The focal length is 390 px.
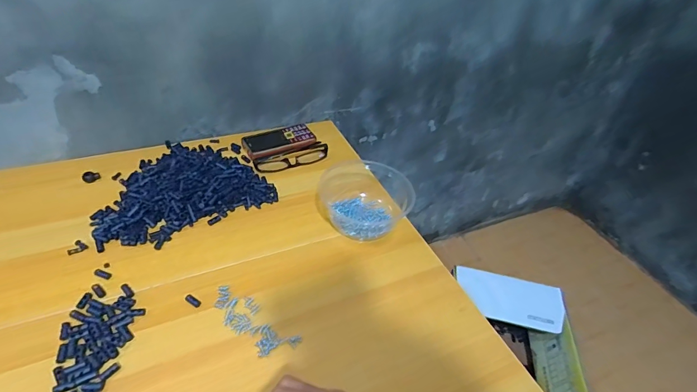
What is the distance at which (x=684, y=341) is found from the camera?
43.79 inches

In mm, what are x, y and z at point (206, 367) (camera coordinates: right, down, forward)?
(-148, 179, 401)

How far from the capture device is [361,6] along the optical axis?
26.84 inches

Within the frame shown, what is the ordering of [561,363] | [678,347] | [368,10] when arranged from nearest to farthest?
[368,10] → [561,363] → [678,347]

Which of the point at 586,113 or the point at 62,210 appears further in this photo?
the point at 586,113

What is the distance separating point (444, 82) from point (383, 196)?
1.344 feet

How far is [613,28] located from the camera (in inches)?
39.39

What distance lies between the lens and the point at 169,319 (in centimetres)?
42.9

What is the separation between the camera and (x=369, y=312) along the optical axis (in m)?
0.477

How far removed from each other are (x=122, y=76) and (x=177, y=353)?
1.389ft

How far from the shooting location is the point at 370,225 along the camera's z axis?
1.823 feet

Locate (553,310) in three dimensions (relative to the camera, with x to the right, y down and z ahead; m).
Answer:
(0.468, 0.261, 0.880)

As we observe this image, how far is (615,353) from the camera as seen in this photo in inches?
48.41

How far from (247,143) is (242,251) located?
0.224 m

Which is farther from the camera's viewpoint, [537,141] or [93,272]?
[537,141]

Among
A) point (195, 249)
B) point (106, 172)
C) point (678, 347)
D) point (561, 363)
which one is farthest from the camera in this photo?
point (678, 347)

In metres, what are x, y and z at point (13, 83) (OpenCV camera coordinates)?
(-0.463, -0.156, 0.533)

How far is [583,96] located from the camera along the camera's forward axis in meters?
1.209

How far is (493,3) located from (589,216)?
37.91 inches

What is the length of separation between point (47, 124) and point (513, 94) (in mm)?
1006

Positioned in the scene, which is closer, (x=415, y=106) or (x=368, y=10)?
(x=368, y=10)

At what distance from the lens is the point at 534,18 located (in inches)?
36.11

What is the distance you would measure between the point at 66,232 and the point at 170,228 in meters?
0.129
